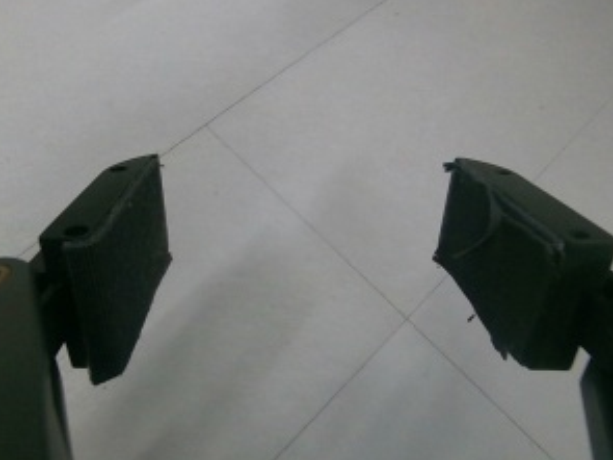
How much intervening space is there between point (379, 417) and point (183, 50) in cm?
14.4

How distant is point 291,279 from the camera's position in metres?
0.137

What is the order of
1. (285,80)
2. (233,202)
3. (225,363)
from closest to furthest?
(225,363), (233,202), (285,80)

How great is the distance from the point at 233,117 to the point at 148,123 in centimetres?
3.0

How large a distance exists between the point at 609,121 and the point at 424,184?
8.0 centimetres

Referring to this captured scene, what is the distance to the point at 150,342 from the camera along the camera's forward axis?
0.409 ft

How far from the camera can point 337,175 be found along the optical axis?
0.505ft

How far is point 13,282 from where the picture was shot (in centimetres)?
6.7

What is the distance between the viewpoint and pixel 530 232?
8.4cm

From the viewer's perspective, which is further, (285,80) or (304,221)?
(285,80)

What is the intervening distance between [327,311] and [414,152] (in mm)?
65

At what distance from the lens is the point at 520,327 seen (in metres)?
0.088

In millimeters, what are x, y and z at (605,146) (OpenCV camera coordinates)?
(108, -30, 171)

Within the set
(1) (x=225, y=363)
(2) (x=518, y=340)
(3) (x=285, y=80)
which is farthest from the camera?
(3) (x=285, y=80)

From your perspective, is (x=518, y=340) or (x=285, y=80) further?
(x=285, y=80)

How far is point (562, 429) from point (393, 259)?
6.5 centimetres

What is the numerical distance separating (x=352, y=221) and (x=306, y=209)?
15 mm

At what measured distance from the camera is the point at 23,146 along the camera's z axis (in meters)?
0.145

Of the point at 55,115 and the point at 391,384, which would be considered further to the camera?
the point at 55,115

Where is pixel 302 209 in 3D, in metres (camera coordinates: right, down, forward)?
(-0.002, -0.007, 0.147)

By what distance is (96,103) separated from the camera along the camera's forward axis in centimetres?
15.6

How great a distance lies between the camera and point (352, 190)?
152mm

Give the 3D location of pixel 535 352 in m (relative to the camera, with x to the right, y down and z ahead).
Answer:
(0.042, 0.023, 0.087)
